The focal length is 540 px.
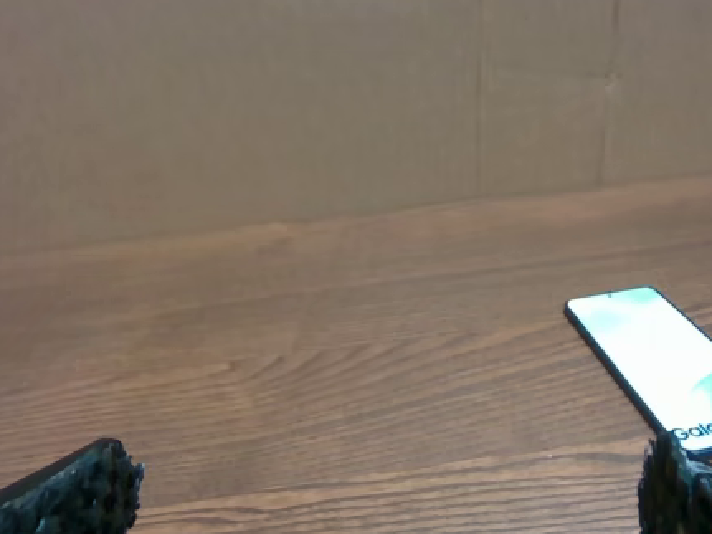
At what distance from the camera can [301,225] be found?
614mm

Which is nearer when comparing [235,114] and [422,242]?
[422,242]

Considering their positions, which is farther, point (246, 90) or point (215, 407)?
point (246, 90)

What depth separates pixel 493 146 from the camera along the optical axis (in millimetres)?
601

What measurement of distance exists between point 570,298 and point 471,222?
0.172 m

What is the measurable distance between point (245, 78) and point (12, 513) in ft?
1.788

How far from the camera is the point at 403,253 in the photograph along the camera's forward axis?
0.524 metres

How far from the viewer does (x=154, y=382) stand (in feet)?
1.302

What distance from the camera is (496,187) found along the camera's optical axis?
0.622 meters

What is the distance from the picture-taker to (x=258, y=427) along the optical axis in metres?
0.343

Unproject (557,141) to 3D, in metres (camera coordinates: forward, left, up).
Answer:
(0.600, -0.230, 0.143)

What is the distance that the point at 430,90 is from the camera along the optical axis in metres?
0.571

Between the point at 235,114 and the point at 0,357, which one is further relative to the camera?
the point at 235,114

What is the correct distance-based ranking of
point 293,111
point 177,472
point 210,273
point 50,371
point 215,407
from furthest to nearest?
point 293,111
point 210,273
point 50,371
point 215,407
point 177,472

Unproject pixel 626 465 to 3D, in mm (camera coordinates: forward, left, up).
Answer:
(280, -148, -109)

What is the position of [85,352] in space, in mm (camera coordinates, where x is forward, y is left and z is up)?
(441, 215, -69)

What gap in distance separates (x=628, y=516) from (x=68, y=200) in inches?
24.16

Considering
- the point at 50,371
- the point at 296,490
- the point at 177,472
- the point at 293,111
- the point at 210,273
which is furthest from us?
the point at 293,111

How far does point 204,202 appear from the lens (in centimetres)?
62.2

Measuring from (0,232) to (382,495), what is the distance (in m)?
0.564

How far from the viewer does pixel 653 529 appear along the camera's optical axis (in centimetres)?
8.9

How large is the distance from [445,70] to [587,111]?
0.169m

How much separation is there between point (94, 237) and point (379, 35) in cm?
39.0
